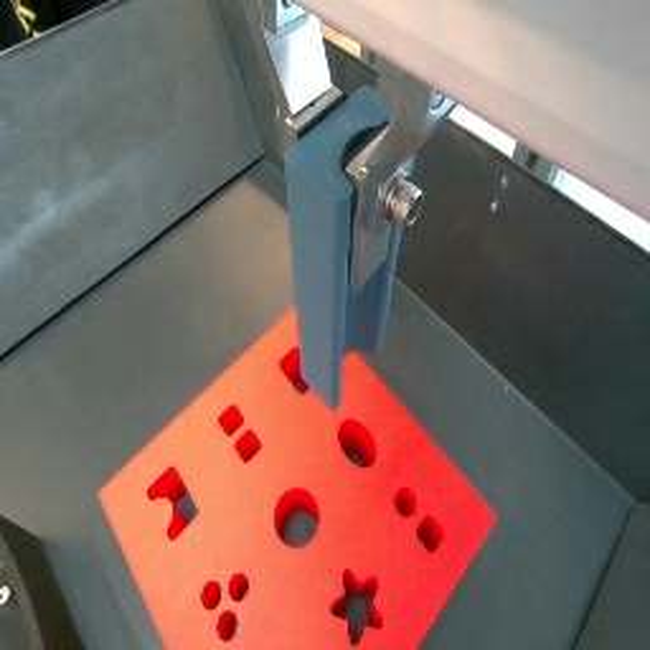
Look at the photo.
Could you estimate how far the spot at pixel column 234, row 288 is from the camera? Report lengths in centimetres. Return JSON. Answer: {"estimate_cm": 47.9}
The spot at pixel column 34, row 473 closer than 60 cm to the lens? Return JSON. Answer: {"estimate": true}
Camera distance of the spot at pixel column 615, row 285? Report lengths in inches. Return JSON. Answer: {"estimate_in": 11.5}
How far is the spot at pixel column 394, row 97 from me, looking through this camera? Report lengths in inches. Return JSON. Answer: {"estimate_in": 4.1}
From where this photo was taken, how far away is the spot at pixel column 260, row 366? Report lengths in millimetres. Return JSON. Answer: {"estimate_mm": 373}
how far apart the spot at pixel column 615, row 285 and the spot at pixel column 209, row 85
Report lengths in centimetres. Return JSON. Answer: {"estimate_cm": 49.9}
